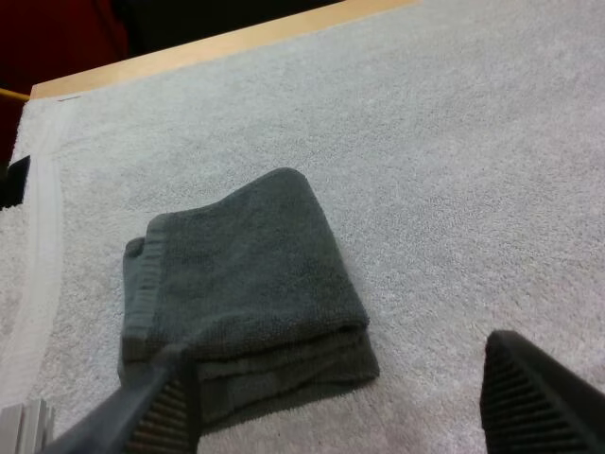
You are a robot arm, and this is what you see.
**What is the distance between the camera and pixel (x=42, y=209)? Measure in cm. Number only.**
50.1

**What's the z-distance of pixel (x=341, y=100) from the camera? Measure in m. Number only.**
0.543

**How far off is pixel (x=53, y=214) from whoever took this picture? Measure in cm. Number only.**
49.5

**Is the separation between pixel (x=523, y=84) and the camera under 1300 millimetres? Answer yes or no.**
yes

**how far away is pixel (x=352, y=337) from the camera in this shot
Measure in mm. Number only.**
328

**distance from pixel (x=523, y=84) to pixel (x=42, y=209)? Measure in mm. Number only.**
434

